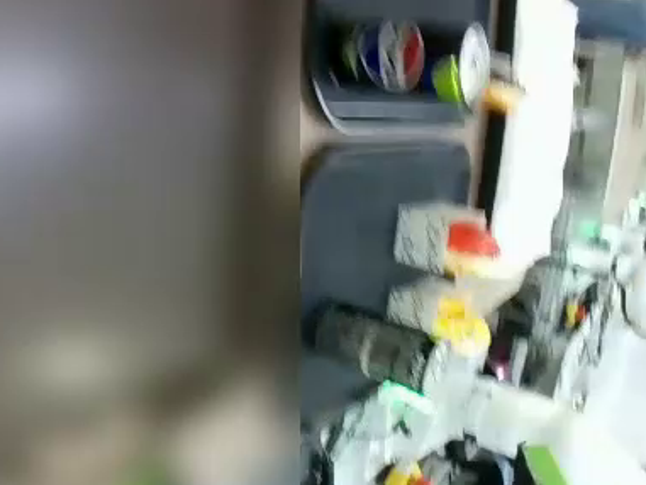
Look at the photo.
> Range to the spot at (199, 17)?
~33.8 cm
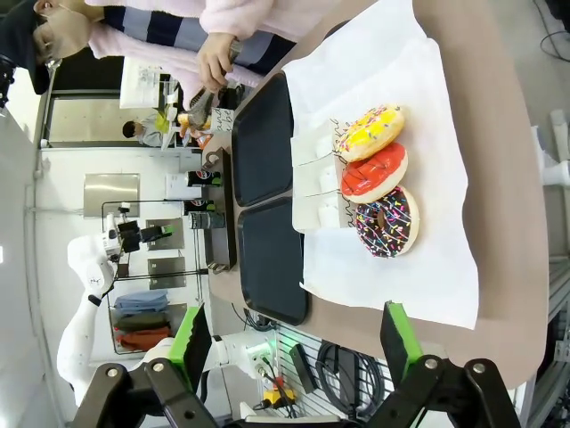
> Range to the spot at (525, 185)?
~25.6 cm
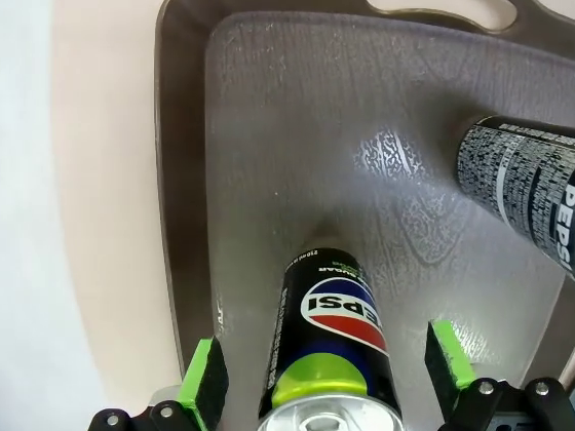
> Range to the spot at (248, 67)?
~18.3 cm
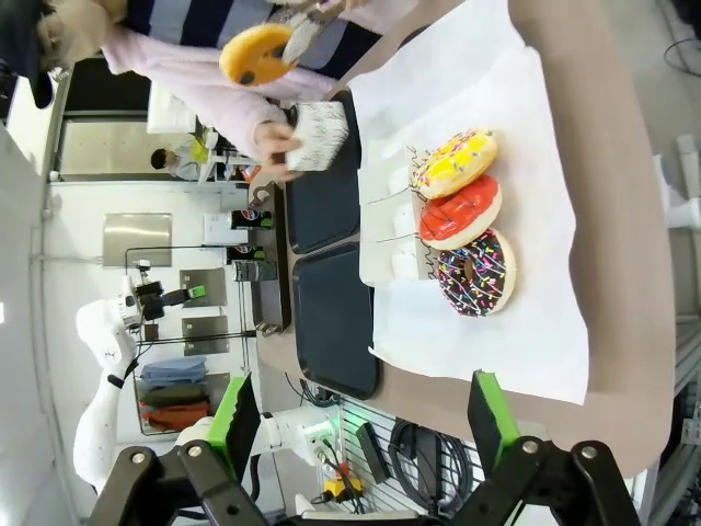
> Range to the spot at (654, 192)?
~24.7 cm
